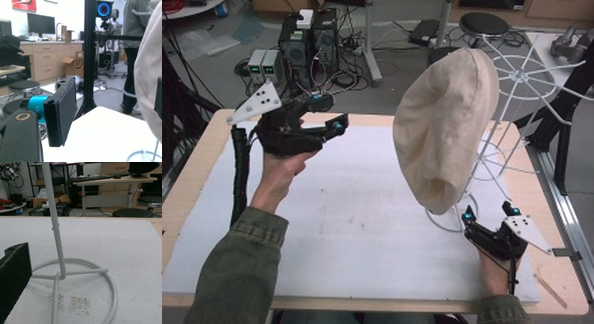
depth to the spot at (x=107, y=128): 57 cm
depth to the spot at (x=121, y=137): 52 cm
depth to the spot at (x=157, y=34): 18 cm
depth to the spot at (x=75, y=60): 314 cm
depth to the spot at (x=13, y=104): 133 cm
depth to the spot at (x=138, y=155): 44 cm
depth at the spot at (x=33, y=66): 294 cm
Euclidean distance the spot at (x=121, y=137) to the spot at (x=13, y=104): 108 cm
